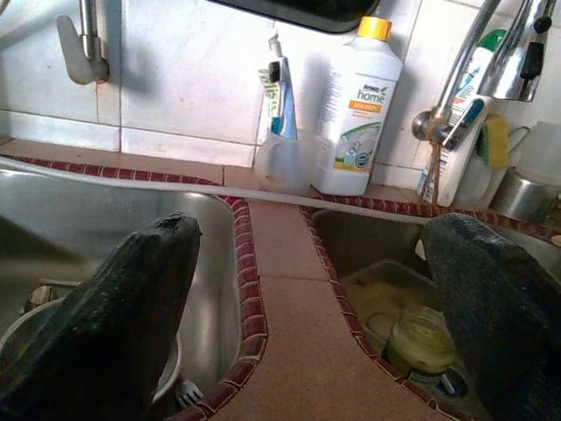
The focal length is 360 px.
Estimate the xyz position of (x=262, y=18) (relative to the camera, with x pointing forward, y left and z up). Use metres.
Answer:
(0.463, 0.023, 0.247)

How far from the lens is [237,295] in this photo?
0.29 m

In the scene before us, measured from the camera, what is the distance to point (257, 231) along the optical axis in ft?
1.23

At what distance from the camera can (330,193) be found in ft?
1.62

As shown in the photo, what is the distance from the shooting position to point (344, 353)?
241 mm

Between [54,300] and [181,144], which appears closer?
[54,300]

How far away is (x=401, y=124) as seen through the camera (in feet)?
1.80

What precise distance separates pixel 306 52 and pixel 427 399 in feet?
1.42

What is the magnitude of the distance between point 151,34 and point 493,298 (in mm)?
494

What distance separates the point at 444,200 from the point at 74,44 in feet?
1.74

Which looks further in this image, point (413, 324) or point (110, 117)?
point (110, 117)

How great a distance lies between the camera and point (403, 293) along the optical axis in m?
0.51

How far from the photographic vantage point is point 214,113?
1.654 feet

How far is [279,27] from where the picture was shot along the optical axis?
0.47 m

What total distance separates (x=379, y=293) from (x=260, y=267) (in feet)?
0.84

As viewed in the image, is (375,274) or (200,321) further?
(375,274)

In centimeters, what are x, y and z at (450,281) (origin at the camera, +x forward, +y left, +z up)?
(8.7, -4.2, -1.9)
